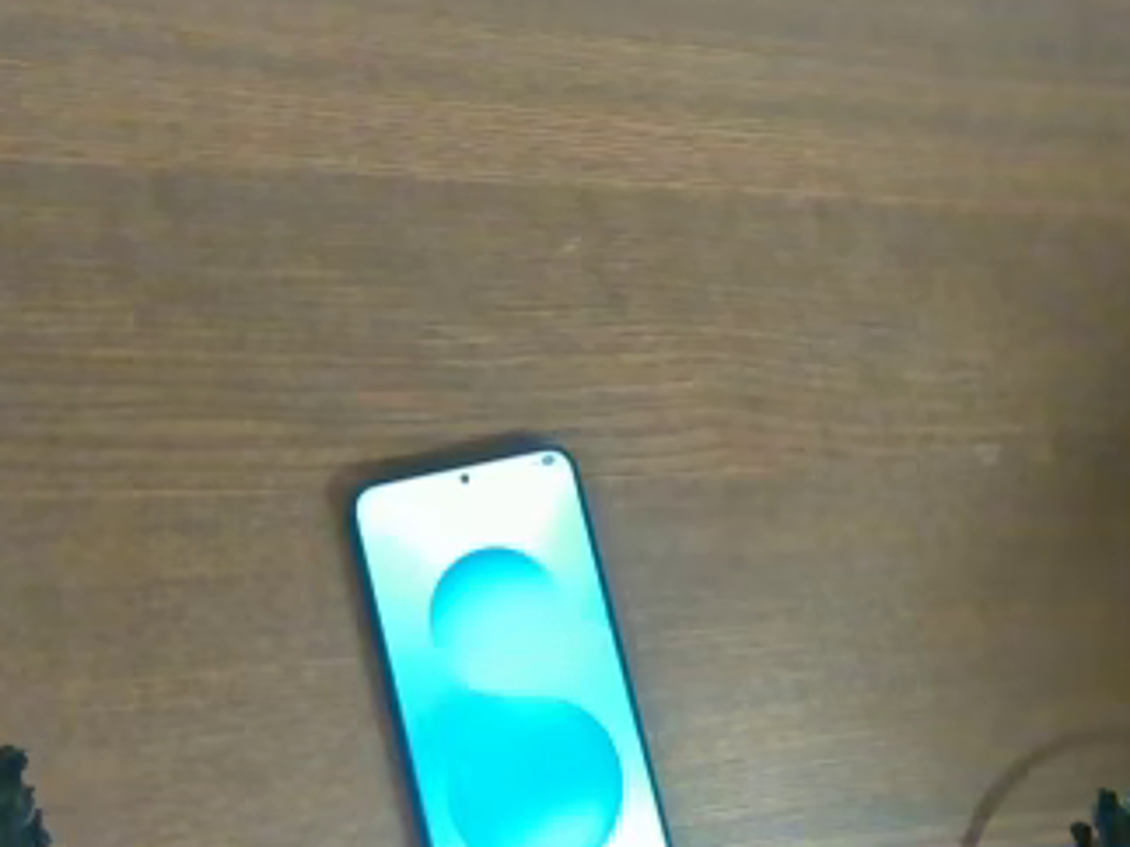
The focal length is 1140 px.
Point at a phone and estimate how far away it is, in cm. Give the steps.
Pixel: (484, 575)
Endpoints: (405, 746), (629, 693)
Size in the image = sqrt((629 - 405)^2 + (746 - 693)^2) = 230 px
Actual size: about 7.2 cm
Distance = focal length * actual size / size in the image = 1140 * 7.2 / 230 = 35.7 cm
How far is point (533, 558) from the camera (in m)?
0.361
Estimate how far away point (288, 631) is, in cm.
34.1
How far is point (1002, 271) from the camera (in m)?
0.465
